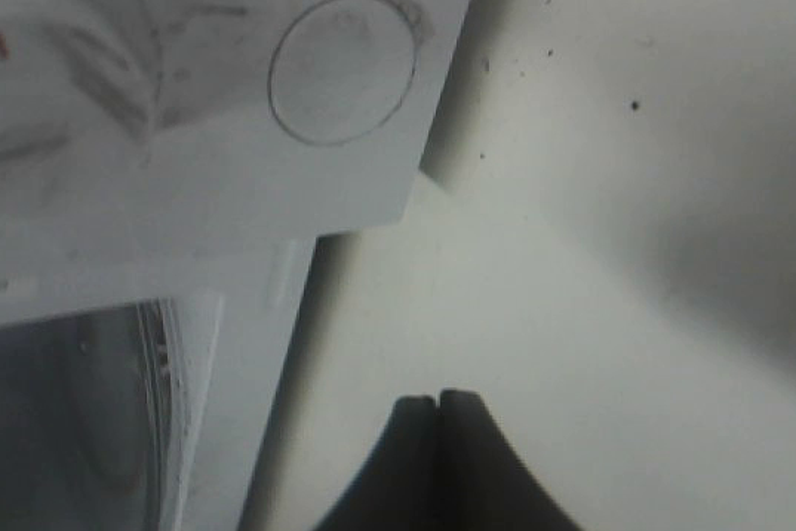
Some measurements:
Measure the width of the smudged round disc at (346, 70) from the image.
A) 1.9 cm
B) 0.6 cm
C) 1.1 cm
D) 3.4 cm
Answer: D
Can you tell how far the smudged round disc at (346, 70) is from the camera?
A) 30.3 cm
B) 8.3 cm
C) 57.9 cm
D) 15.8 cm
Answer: D
